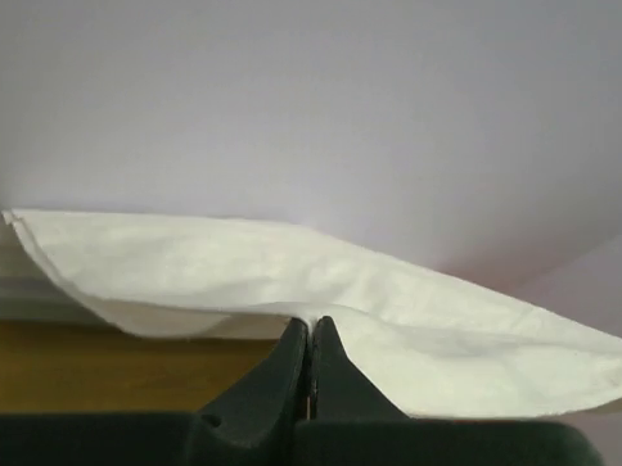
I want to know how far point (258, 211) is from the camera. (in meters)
Depth: 0.517 meters.
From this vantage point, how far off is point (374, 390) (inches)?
Around 3.4 inches.
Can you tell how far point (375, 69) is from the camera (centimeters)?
39.6 centimeters.
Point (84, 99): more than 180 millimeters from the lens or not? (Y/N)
Y
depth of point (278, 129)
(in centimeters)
The camera is 42.4 centimeters from point (278, 129).
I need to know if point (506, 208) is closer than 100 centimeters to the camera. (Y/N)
Y
